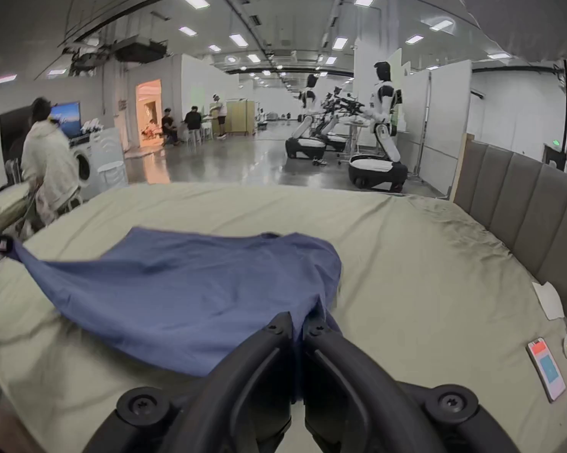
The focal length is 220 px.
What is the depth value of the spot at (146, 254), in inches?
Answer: about 19.4 in
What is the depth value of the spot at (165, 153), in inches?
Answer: about 196.5 in
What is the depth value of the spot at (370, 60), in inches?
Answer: about 173.3 in
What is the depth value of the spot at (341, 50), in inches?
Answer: about 229.5 in
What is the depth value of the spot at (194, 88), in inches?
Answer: about 239.8 in
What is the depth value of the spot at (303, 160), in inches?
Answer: about 149.5 in
